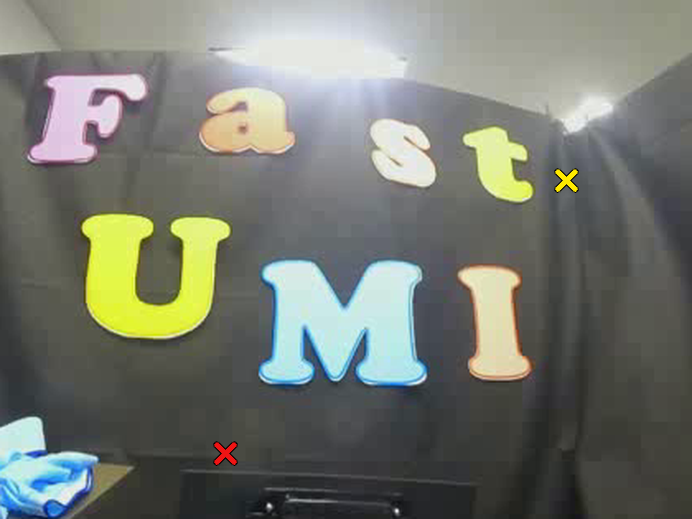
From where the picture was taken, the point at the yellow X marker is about 5.0ft away.
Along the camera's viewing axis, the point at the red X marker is 3.2ft out.
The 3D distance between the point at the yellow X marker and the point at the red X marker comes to 4.2ft.
